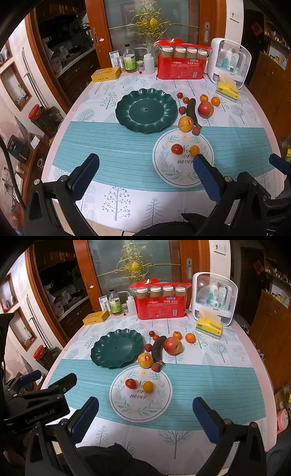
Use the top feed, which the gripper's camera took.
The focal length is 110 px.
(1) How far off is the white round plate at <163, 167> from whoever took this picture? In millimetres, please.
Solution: 305 millimetres
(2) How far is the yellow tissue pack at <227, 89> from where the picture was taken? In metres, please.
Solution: 0.442 metres
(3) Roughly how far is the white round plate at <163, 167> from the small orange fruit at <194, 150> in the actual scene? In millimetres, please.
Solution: 105 millimetres
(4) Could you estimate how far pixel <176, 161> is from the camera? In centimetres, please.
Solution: 31.2 centimetres
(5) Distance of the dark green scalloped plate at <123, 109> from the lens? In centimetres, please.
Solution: 44.8 centimetres
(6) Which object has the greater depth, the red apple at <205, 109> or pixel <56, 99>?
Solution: Pixel <56, 99>
